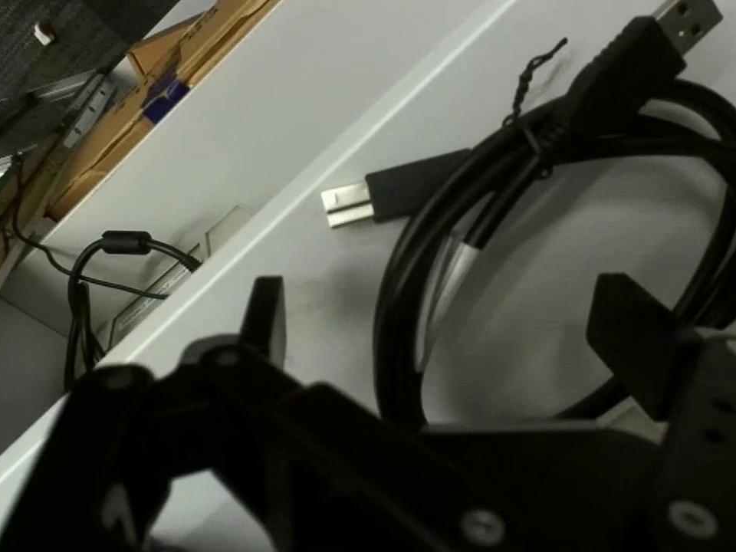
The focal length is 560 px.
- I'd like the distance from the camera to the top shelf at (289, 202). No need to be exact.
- about 18 centimeters
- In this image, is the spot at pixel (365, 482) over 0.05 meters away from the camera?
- yes
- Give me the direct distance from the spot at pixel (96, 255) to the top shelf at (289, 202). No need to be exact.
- about 34 centimeters
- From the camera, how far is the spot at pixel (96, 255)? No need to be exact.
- about 46 centimeters
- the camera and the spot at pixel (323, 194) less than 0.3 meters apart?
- yes
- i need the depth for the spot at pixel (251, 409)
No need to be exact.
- about 10 centimeters
